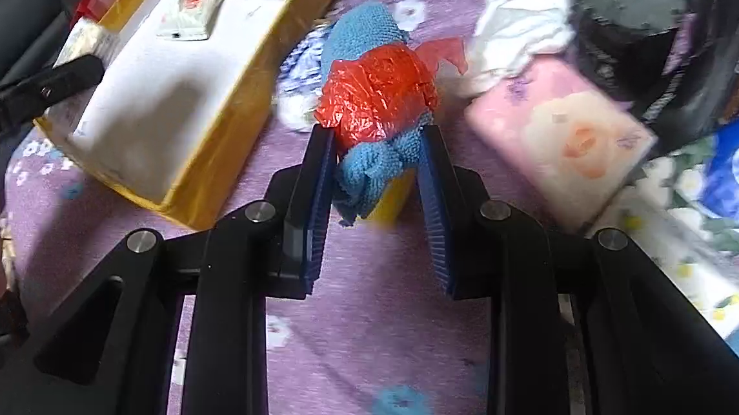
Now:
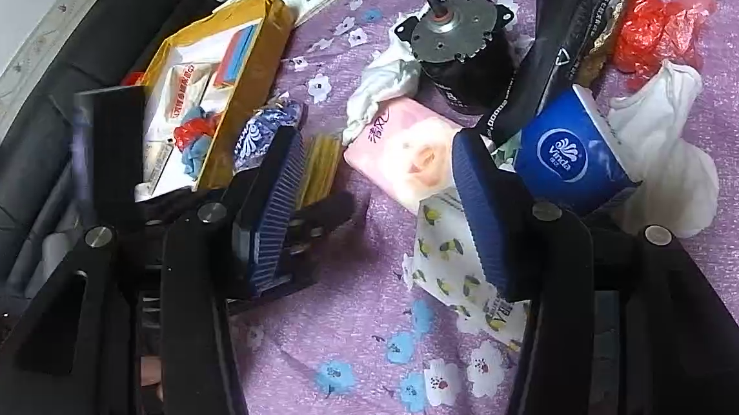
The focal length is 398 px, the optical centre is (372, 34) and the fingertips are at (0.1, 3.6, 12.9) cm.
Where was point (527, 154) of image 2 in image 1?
[722, 165]
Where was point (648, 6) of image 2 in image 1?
out of view
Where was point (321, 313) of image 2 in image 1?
[391, 321]
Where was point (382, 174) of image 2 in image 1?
[525, 150]
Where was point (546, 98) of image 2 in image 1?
[719, 103]
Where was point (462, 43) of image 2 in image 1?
[647, 13]
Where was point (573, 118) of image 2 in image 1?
out of view
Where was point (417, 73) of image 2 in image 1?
[577, 31]
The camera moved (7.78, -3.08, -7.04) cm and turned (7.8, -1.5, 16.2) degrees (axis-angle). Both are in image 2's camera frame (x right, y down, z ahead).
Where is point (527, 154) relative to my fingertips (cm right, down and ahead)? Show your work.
Match in image 1: (722, 165)
Lens distortion: too large to triangulate
Depth: about 16.3 cm
Right of the camera: about 7.0 cm
Down from the camera: about 5.4 cm
From the fingertips = (right, down, depth) - fingertips = (7.0, 5.4, 16.3) - (0.1, 3.6, 12.9) = (6.9, 1.8, 3.4) cm
Would the fingertips close on that exact spot? no
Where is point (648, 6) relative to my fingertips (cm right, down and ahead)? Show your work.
Match in image 1: out of view, so can't triangulate
Depth: about 18.7 cm
Right of the camera: about 15.8 cm
Down from the camera: about -1.6 cm
From the fingertips = (right, down, depth) - fingertips = (15.8, -1.6, 18.7) - (0.1, 3.6, 12.9) = (15.7, -5.2, 5.8) cm
Would the fingertips close on that exact spot? no
